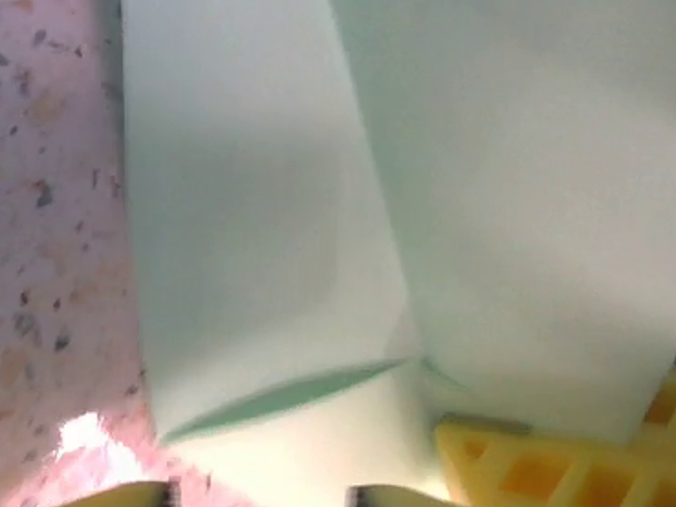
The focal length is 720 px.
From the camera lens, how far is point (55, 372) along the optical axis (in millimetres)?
97

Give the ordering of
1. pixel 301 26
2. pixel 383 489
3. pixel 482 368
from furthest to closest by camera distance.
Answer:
1. pixel 482 368
2. pixel 301 26
3. pixel 383 489

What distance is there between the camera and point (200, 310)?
11.2cm

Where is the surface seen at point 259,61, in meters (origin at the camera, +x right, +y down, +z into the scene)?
(-0.012, -0.030, 0.111)

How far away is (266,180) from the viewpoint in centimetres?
11.6

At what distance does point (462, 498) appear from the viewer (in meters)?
0.13

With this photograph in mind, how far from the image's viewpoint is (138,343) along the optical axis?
0.11 m

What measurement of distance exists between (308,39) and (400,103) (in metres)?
0.02

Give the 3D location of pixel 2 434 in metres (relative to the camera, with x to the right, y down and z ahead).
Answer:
(-0.046, 0.025, 0.093)

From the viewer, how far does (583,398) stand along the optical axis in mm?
129

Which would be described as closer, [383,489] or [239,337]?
[383,489]

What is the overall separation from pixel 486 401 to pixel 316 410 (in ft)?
0.11

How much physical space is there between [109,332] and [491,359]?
0.07m

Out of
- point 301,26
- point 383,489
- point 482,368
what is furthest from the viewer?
point 482,368

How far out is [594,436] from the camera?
12.7 centimetres

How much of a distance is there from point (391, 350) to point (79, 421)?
0.204 feet

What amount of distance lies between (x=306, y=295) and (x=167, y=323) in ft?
0.09

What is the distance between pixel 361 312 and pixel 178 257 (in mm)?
41

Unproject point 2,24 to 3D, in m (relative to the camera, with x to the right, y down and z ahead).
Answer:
(-0.042, -0.029, 0.084)

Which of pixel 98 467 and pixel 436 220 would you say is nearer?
pixel 98 467

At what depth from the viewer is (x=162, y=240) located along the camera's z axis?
4.14 inches

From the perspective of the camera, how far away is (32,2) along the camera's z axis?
3.39 inches
